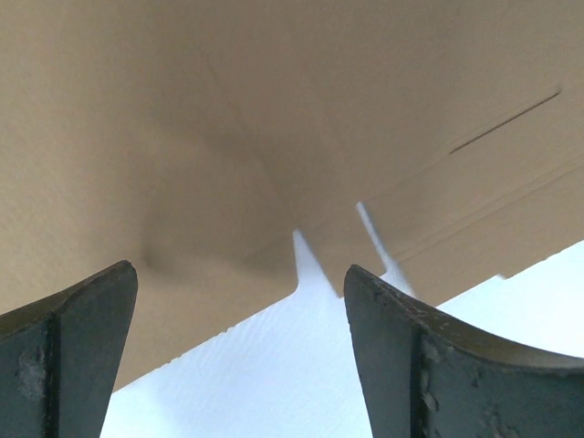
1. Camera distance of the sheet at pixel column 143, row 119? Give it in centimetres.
13 centimeters or so.
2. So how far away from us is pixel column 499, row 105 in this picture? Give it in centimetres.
I'd estimate 16 centimeters.
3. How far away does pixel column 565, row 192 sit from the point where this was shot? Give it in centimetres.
It's 19 centimeters away.
